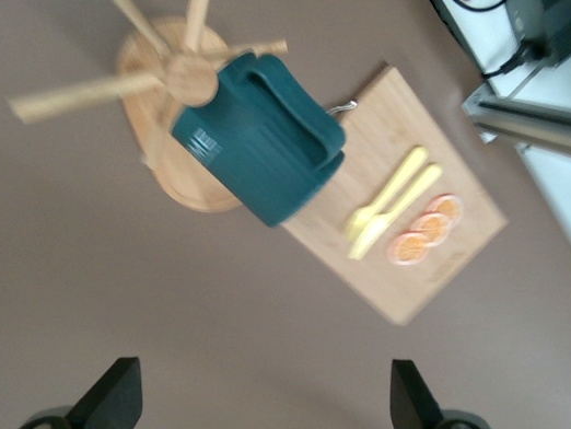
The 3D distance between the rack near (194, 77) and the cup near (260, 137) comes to 2.5 in.
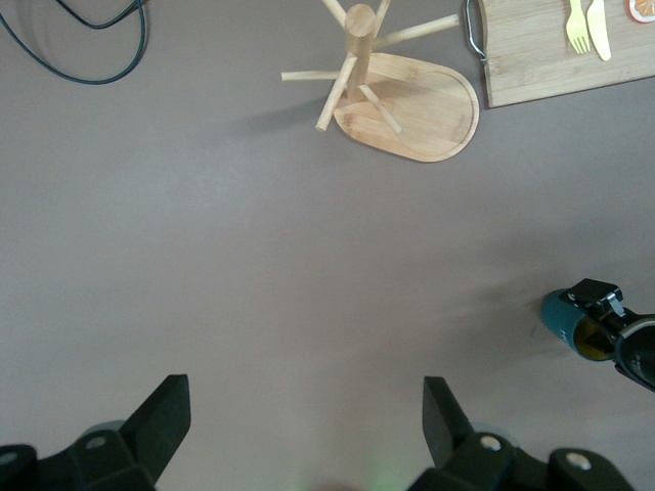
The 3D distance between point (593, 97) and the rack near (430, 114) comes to 9.4 in.
